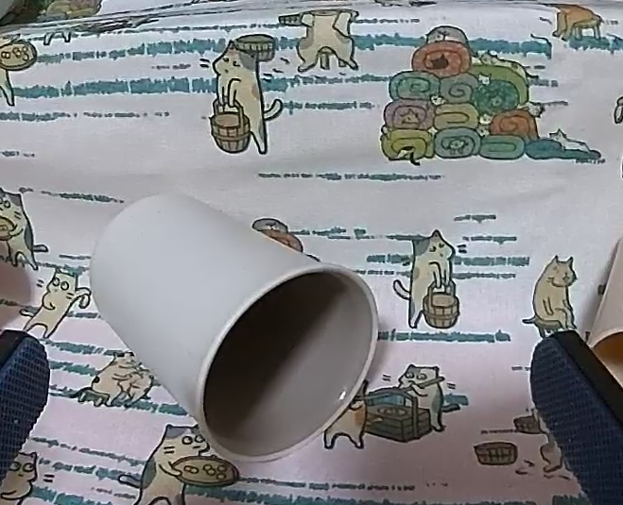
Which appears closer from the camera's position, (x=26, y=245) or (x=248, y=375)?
(x=248, y=375)

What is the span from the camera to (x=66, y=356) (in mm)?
281

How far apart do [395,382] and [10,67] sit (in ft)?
0.806

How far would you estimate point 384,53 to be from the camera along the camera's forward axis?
24.2 centimetres

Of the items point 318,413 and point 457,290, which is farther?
point 457,290

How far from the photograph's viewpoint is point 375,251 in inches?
11.65

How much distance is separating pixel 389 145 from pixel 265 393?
12.5 cm

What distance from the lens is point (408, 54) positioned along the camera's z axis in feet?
0.792

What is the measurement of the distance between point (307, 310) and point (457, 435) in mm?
85

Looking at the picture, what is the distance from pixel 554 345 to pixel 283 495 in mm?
137

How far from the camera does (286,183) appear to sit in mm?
280

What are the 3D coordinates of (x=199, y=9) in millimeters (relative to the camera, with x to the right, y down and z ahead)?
(-60, -129, 288)

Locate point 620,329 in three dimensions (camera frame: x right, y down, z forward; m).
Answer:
(0.106, 0.030, 0.180)

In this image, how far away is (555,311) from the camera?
0.287 meters

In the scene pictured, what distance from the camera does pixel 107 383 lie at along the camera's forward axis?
0.865ft

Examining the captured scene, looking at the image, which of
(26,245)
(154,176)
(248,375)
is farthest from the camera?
(26,245)

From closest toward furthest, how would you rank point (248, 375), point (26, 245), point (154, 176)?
point (248, 375), point (154, 176), point (26, 245)

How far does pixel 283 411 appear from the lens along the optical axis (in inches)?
9.67

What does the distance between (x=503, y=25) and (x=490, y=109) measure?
4.0 cm

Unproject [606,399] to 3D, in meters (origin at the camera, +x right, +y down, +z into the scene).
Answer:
(0.050, 0.027, 0.088)

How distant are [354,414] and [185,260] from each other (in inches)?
3.85

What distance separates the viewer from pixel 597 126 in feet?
0.825
